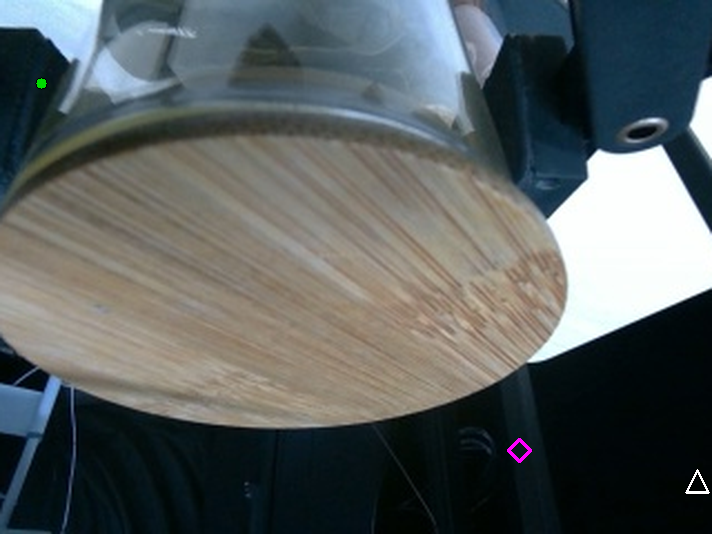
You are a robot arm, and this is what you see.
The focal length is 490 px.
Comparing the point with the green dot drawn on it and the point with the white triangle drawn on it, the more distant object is the point with the white triangle drawn on it.
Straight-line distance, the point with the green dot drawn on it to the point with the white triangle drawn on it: 47 inches.
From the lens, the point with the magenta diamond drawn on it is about 8 inches away.
